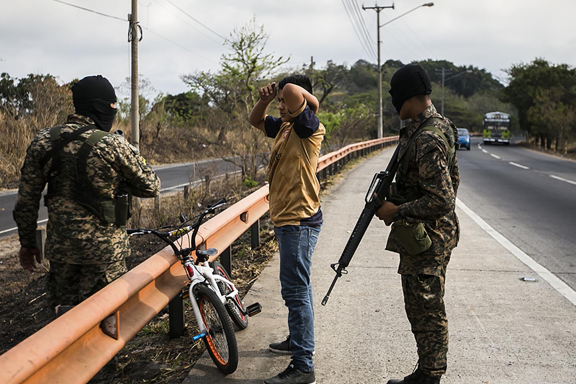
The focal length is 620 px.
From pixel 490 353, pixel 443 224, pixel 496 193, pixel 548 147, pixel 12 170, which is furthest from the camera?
pixel 548 147

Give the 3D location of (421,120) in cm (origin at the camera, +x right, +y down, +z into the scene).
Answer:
(77, -41, 354)

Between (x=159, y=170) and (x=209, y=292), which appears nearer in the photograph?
(x=209, y=292)

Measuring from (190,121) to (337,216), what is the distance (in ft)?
73.6

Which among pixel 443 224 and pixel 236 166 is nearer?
pixel 443 224

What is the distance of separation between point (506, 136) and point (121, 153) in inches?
2071

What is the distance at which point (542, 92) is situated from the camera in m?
49.5

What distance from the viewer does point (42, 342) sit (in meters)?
2.63

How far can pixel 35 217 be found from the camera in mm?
3914

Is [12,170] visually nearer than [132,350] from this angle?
No

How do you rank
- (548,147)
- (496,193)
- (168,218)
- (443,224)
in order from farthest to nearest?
(548,147), (496,193), (168,218), (443,224)

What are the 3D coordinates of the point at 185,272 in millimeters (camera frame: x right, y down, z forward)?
(-744, 587, 4535)

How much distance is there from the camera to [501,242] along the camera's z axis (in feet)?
27.8

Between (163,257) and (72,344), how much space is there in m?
1.40

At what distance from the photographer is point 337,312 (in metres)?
5.39

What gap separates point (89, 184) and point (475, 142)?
61.6 m

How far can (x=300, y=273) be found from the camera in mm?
3920

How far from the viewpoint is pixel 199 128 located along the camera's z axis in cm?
2136

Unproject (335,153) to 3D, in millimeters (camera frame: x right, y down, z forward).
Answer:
(1289, -1036, 16775)

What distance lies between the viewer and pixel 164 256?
4.29m

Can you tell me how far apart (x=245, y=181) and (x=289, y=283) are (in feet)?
33.2

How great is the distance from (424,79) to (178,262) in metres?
2.17

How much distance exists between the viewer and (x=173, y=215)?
11520mm
